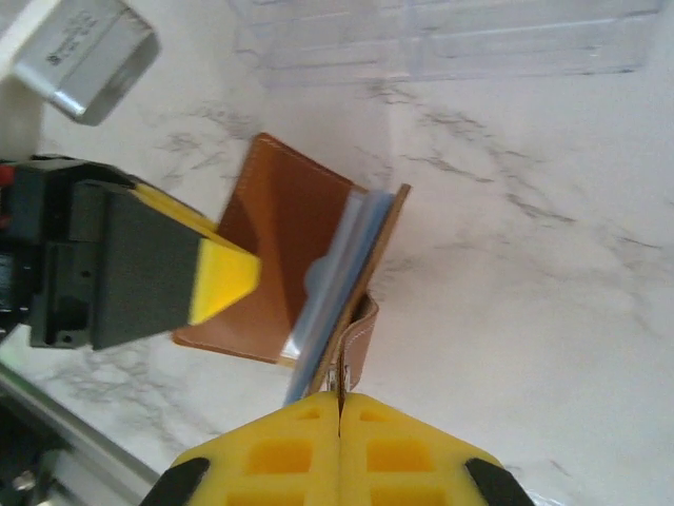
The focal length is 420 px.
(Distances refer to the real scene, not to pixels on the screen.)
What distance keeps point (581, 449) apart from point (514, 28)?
7.53 inches

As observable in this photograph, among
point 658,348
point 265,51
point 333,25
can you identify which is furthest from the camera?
point 265,51

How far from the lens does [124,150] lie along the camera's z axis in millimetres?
314

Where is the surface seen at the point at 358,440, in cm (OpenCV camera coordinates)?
(0.4, 3.1, 6.9)

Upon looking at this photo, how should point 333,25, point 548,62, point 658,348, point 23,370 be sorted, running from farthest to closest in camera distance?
1. point 23,370
2. point 333,25
3. point 548,62
4. point 658,348

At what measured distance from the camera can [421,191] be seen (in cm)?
20.9

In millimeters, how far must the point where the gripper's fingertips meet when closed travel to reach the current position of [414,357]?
116

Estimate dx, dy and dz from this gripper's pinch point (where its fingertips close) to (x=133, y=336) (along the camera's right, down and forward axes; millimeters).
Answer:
(-77, -6, 61)

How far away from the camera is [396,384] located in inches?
8.03

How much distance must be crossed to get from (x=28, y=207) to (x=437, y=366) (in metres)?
0.17

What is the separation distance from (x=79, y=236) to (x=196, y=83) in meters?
0.18

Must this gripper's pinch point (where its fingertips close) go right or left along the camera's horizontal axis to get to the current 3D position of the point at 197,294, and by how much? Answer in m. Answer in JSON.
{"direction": "left", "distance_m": 0.054}

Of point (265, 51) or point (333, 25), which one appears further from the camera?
point (265, 51)

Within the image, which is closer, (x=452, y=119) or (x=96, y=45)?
(x=96, y=45)

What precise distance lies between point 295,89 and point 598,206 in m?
0.17

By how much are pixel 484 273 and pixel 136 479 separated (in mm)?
259

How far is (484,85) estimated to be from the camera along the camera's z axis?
201 millimetres

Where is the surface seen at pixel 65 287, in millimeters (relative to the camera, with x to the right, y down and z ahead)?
(-97, 11, 147)

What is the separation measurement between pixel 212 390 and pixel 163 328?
4.34 inches

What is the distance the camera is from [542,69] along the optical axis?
0.19m

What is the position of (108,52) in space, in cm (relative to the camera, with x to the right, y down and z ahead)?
(-7.8, -7.0, 14.1)

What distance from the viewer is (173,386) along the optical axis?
26.7 centimetres

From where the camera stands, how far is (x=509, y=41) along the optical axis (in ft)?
0.65

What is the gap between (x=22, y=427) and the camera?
319mm

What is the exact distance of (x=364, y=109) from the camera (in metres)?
0.23

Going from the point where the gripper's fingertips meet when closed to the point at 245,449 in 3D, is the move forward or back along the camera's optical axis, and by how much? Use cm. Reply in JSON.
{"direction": "back", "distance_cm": 2.5}
